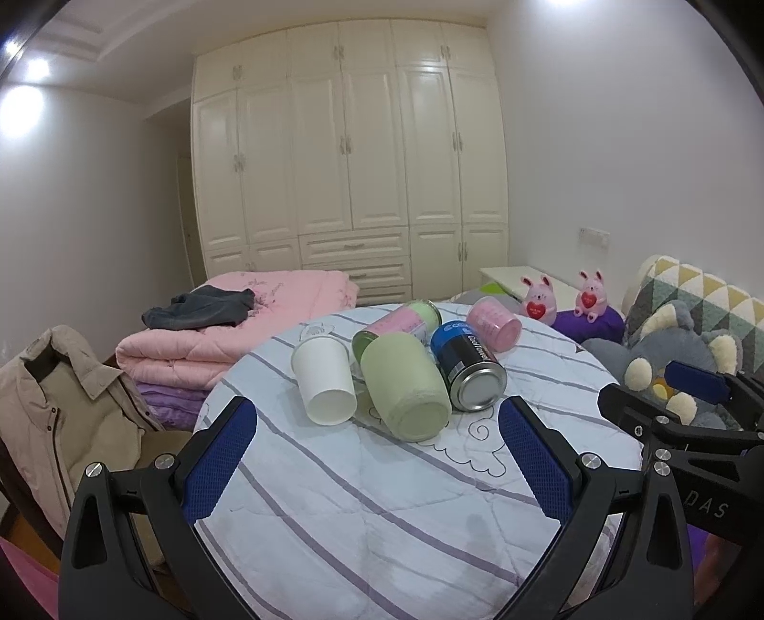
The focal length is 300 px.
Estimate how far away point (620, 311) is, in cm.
77.8
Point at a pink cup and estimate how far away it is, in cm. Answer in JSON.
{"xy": [494, 324], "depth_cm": 39.1}
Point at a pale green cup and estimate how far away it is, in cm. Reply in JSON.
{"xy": [404, 382], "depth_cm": 26.1}
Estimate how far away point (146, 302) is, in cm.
235.4
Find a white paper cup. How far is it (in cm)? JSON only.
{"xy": [319, 358], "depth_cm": 31.2}
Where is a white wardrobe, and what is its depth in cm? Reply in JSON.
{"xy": [348, 147], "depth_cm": 179.5}
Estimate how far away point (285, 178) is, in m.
1.844
